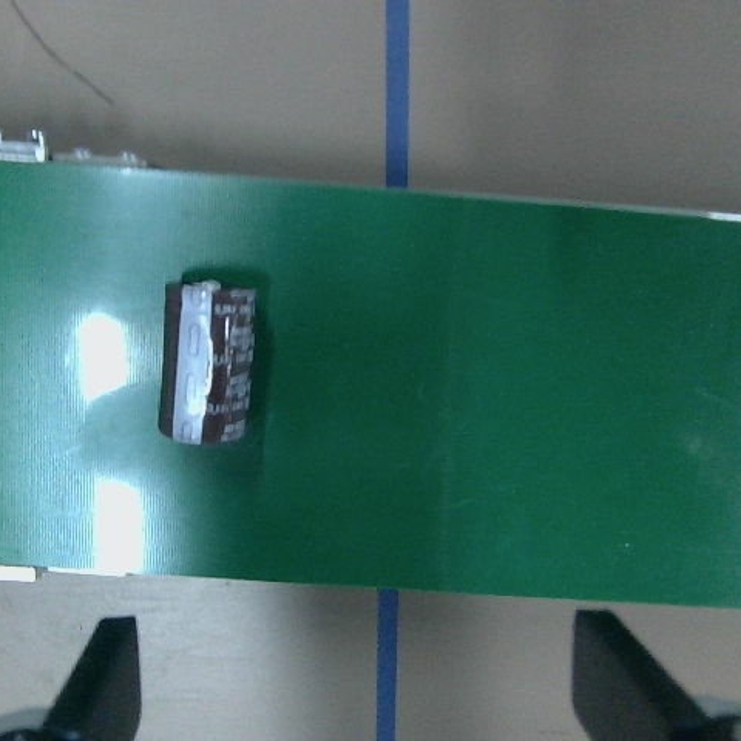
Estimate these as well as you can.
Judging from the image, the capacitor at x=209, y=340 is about 5.5 cm long.
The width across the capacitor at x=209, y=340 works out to 3.0 cm.
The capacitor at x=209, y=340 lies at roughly 23.7 cm from the camera.
